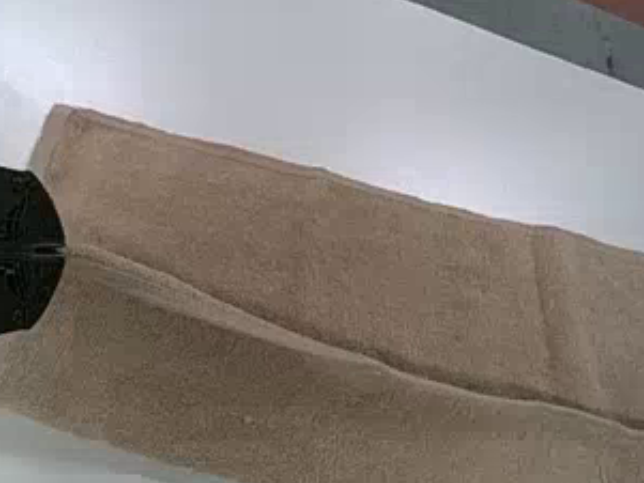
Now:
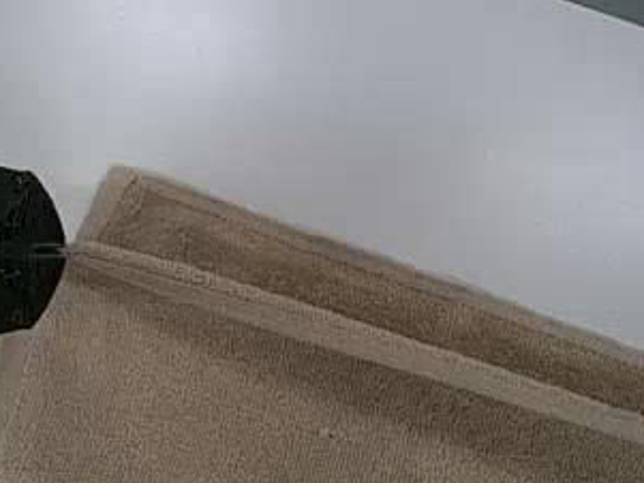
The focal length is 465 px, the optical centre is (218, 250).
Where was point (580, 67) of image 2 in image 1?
[407, 31]
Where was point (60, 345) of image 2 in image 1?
[86, 206]
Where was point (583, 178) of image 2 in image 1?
[420, 94]
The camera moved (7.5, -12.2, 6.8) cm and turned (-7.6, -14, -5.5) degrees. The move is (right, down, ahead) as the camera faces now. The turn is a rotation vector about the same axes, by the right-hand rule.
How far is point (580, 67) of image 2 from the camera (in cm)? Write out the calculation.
Same point in image 1: (407, 31)
Lens distortion: small
With the camera's turn undone = (407, 31) rotated by (7.6, 14, 5.5) degrees = (612, -63)
Disparity in y = -63 - 67 = -130 px
Pixels from centre = -63 - 250 = -313 px
Depth = (focal length × move down - pixels from centre × move ahead) / disparity = (465 × (-12.2) - (-313) × 6.8) / (-130) = (-5673 - (-2128.4)) / (-130) = -3544.6 / (-130) = 27.3 cm
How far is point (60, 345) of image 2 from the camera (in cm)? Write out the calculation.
Same point in image 1: (86, 206)
Lens distortion: small
With the camera's turn undone = (86, 206) rotated by (7.6, 14, 5.5) degrees = (209, 138)
Disparity in y = 138 - 345 = -207 px
Pixels from centre = 138 - 250 = -112 px
Depth = (focal length × move down - pixels from centre × move ahead) / disparity = (465 × (-12.2) - (-112) × 6.8) / (-207) = (-5673 - (-761.6)) / (-207) = -4911.4 / (-207) = 23.7 cm
